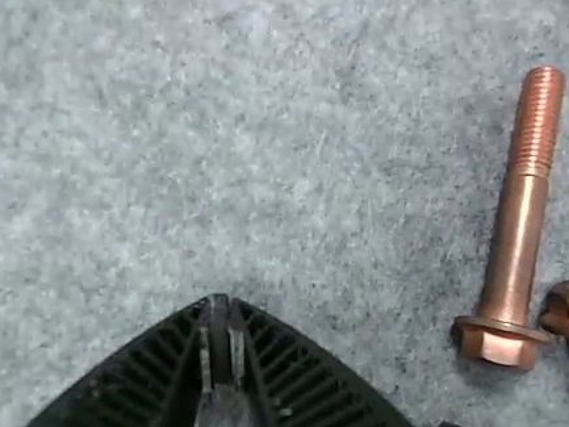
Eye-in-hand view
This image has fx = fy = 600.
(1) how far behind the point at (242, 335), depth-wise, is the point at (547, 105) (metres)? Digits only.
Solution: 0.027
(2) how far the lone bolt at (514, 221) from the point at (475, 285)
(Unit: metres) Digits only.
Solution: 0.017
(3) depth of the lone bolt at (514, 221)
(Unit: metres) Digits only.
Solution: 0.137
